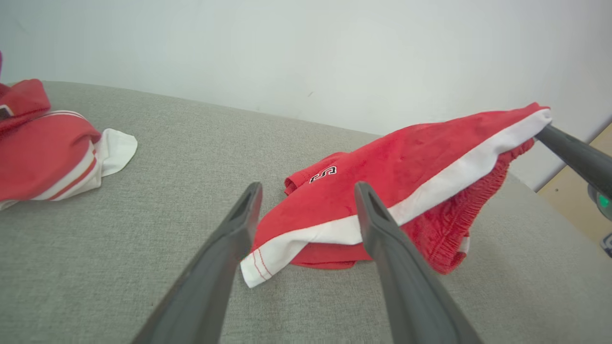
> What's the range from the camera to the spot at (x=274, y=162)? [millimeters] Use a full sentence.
The spot at (x=274, y=162) is at a depth of 285 mm.
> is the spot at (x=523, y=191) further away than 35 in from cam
no
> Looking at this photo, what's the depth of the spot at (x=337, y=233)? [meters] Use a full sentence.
The camera sees the spot at (x=337, y=233) at a depth of 0.172 m.
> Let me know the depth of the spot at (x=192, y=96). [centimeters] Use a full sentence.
Along the camera's viewing axis, the spot at (x=192, y=96) is 53.7 cm out.
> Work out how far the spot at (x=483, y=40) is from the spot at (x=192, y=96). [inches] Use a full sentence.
Going straight from the spot at (x=483, y=40) to the spot at (x=192, y=96) covers 29.4 in.
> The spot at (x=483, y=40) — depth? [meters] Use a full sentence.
The spot at (x=483, y=40) sits 0.583 m from the camera.
